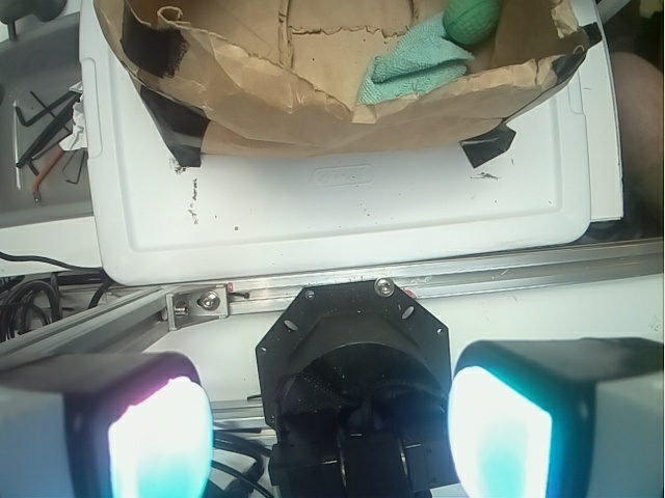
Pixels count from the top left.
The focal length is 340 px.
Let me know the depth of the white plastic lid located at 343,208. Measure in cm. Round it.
28
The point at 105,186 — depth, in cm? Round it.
29
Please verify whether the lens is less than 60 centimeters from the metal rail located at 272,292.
Yes
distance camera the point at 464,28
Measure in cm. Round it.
24
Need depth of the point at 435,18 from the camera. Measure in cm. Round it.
27
